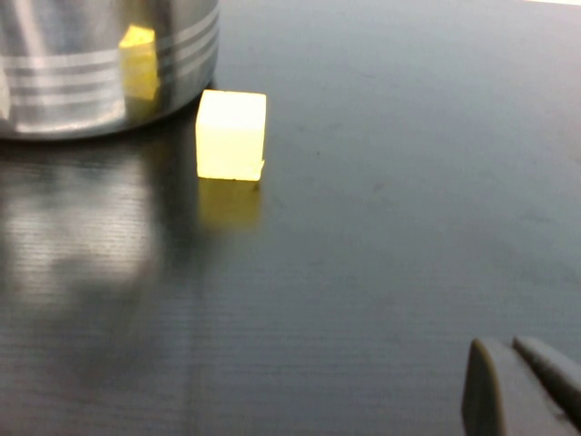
the point at column 465, row 337 distance from viewpoint: 230 millimetres.
more distant of the point at column 461, row 92 / the point at column 295, row 320: The point at column 461, row 92.
the point at column 564, row 196 depth estimate: 307 millimetres.
depth to the point at column 414, row 93: 382 millimetres.
the point at column 462, row 171 camera range: 317 millimetres.
the point at column 414, row 93 to the point at column 465, row 337 dist: 207 millimetres.
the point at column 566, row 331 depth estimate: 237 millimetres.
